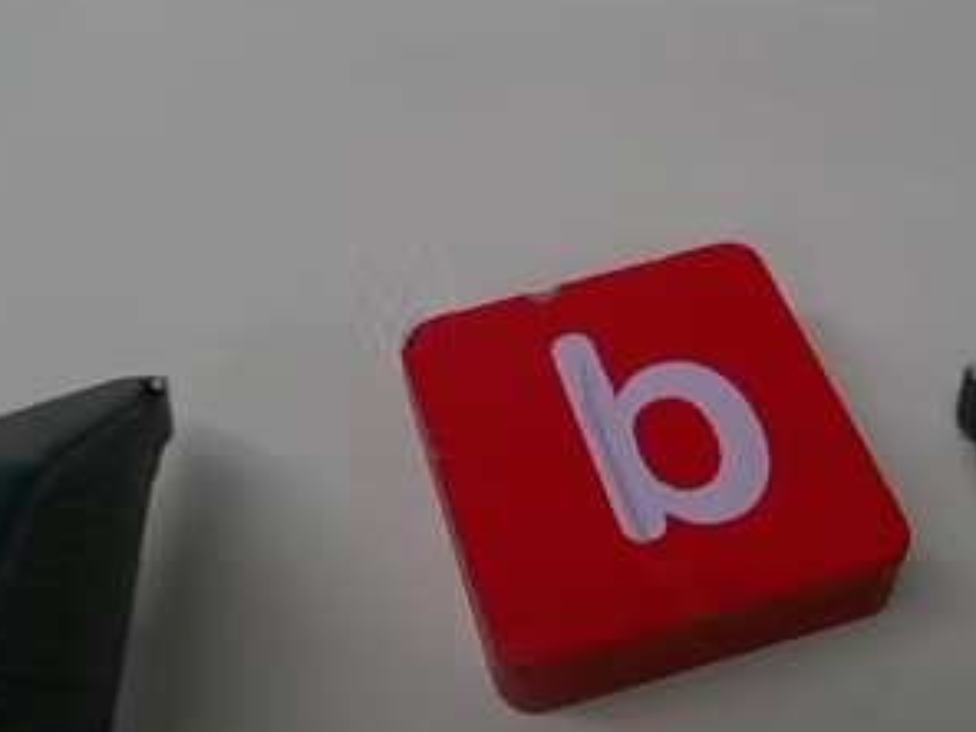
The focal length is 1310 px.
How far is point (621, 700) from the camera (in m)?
0.109
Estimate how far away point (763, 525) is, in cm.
10.1
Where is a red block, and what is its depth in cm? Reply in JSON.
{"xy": [664, 492], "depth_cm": 10.3}
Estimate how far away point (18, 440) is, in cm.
8.1
